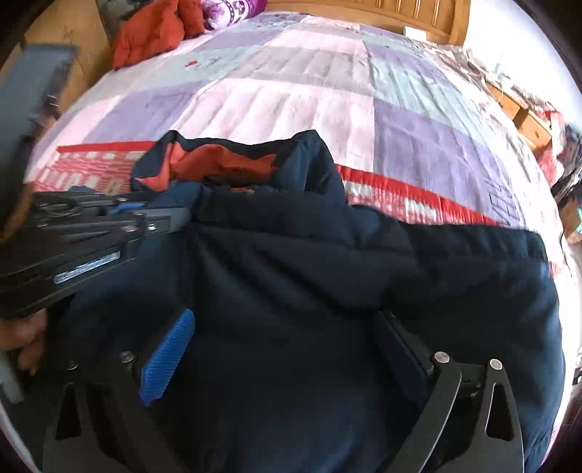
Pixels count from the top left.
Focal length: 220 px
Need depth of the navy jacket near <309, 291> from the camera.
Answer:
The estimated depth of the navy jacket near <309, 291> from the camera is 4.4 in.
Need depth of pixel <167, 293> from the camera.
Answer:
The estimated depth of pixel <167, 293> from the camera is 4.5 in.
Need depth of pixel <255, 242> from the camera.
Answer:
The estimated depth of pixel <255, 242> from the camera is 4.6 in.
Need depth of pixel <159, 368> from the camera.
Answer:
The estimated depth of pixel <159, 368> from the camera is 2.6 in.
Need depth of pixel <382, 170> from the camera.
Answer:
The estimated depth of pixel <382, 170> from the camera is 9.2 in.
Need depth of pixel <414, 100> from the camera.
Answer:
The estimated depth of pixel <414, 100> from the camera is 12.5 in.
